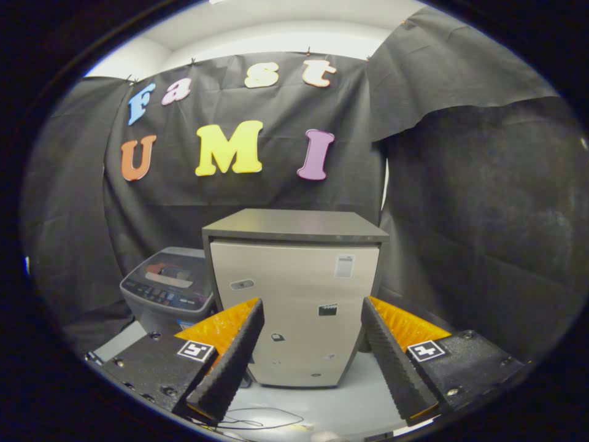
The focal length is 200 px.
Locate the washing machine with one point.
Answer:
[170, 291]

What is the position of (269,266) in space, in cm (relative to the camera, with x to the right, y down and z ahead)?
(-5.2, 10.3, 38.5)

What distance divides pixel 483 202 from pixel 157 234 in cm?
151.0

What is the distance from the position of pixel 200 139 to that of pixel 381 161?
37.39 inches

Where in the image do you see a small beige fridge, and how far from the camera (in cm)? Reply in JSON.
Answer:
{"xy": [292, 313], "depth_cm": 42.1}

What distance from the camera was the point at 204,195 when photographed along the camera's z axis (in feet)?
3.162

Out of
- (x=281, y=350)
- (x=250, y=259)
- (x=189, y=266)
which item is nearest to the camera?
(x=250, y=259)

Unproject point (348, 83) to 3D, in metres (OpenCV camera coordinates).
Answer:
(0.282, -0.927, 0.839)

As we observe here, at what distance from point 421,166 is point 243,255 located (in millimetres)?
673

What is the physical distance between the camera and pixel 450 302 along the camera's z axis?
1.416ft

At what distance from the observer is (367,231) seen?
39.6cm

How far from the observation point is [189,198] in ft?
3.162

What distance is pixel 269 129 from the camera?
898mm

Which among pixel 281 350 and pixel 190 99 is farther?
pixel 190 99

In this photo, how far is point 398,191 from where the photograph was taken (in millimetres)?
774

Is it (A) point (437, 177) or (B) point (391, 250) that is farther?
(B) point (391, 250)

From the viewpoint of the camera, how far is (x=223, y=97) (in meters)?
0.847

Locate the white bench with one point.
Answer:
(348, 405)

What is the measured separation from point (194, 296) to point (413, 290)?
82.2 centimetres

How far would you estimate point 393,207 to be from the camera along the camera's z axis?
32.54 inches
